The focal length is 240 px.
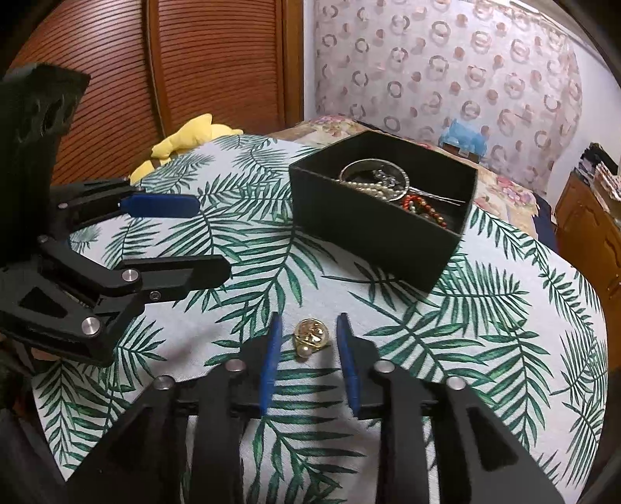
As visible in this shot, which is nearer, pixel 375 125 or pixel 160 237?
pixel 160 237

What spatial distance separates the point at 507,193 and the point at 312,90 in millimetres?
1940

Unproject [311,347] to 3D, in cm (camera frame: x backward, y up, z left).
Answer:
(-13.2, -4.9, -0.1)

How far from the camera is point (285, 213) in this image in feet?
0.727

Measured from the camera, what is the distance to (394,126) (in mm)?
1726

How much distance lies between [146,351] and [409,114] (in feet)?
7.042

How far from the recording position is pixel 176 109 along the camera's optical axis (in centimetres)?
69.8

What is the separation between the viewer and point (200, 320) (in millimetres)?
148

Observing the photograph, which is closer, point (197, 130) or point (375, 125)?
point (197, 130)

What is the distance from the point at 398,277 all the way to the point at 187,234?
0.189 m

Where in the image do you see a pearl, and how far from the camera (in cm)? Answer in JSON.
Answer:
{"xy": [311, 338], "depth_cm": 13.6}

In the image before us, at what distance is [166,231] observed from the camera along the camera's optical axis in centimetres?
21.2

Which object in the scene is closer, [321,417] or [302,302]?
[321,417]

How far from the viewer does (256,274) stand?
0.174m

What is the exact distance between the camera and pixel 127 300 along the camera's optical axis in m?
0.070

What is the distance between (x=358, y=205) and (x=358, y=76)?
2141mm

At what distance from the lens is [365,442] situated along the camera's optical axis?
0.316ft

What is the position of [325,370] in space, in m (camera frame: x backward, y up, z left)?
(-0.126, -0.062, -0.009)
